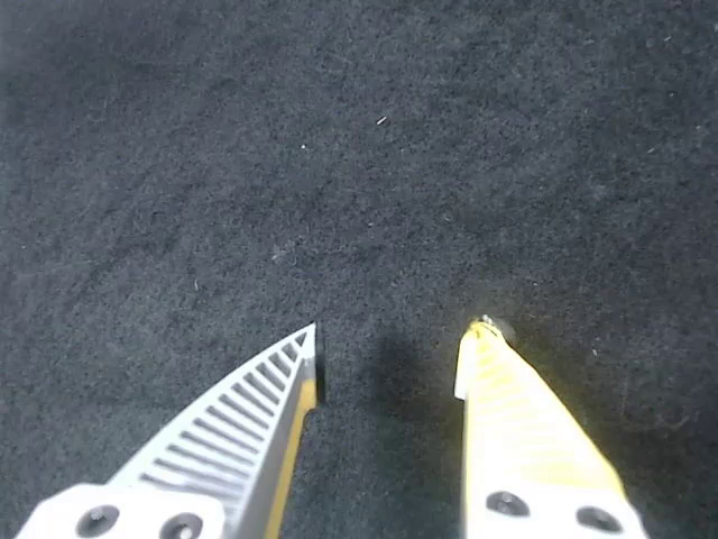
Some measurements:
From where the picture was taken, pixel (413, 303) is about 13.8cm away.
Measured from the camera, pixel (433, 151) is 14.3cm away.
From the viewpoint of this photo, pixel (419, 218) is 14.1cm away.
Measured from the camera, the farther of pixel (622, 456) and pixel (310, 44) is pixel (310, 44).
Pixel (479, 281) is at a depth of 13.5cm.
